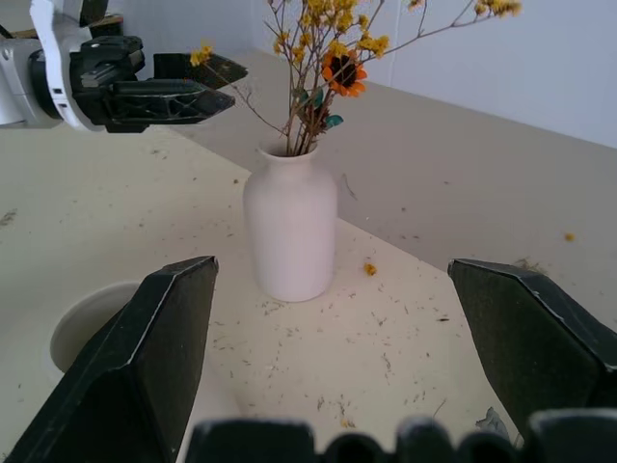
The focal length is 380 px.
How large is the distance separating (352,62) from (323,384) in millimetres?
227

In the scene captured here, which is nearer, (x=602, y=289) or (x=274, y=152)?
(x=274, y=152)

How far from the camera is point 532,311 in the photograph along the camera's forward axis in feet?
0.23

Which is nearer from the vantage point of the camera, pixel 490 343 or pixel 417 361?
pixel 490 343

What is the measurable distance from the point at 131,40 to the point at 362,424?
0.31 meters

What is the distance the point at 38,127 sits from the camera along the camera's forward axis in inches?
10.33

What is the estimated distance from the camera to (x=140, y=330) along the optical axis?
0.208 feet

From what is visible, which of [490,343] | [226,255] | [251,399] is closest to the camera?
[490,343]

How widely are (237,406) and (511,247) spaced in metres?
0.32

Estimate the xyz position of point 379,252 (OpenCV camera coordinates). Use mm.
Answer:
(78, 22, 401)

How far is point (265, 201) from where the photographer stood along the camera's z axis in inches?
11.38

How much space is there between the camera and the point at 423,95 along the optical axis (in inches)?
29.09

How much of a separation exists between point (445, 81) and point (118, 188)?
1.913 feet

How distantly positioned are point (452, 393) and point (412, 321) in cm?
6.7

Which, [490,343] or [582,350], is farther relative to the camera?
[490,343]

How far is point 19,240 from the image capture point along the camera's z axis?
412mm

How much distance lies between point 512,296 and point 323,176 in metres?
0.23

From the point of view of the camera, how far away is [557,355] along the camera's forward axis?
6.5 centimetres

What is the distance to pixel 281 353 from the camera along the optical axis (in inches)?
12.16

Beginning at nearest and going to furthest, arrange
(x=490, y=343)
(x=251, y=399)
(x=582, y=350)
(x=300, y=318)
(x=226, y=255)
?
(x=582, y=350), (x=490, y=343), (x=251, y=399), (x=300, y=318), (x=226, y=255)

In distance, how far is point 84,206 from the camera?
460 mm

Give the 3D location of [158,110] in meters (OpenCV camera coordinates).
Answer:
(-0.094, -0.077, 0.243)

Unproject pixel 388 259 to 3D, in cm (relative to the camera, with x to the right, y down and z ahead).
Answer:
(8.5, 3.0, 39.2)
